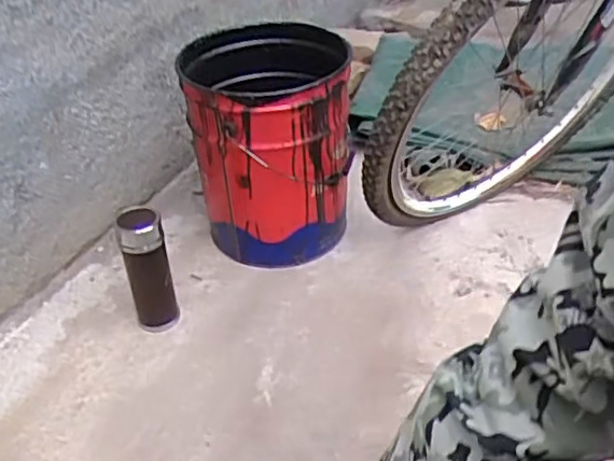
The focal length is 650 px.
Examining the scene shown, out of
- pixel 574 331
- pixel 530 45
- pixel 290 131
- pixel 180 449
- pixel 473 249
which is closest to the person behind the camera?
pixel 574 331

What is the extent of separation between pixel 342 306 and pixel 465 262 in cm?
26.8

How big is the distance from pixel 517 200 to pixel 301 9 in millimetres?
787

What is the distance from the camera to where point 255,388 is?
3.321 ft

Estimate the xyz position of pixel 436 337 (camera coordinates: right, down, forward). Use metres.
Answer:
(0.213, 0.175, 1.069)

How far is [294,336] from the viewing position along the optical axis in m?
1.083

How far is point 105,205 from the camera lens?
4.109 feet

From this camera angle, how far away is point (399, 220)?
1177 mm

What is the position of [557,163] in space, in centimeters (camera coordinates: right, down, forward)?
(54.9, -14.7, 143.1)

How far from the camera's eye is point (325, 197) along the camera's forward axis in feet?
3.866

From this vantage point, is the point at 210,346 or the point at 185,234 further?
the point at 185,234

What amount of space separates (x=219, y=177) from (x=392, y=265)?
1.198 ft

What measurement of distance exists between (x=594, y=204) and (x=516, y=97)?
0.880m

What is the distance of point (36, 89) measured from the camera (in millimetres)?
1035

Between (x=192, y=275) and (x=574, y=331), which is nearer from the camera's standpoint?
(x=574, y=331)

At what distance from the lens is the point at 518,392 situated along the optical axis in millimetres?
420

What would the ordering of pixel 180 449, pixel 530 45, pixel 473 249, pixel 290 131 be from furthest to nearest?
1. pixel 473 249
2. pixel 530 45
3. pixel 290 131
4. pixel 180 449

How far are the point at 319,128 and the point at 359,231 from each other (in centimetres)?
31.4

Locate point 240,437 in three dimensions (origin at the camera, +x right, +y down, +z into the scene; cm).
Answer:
(-9.4, 29.6, 93.1)

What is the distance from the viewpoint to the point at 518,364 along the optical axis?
0.418 m

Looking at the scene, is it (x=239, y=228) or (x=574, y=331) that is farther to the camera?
(x=239, y=228)

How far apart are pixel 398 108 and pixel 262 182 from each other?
276 millimetres

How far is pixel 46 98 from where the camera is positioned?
106.0 centimetres
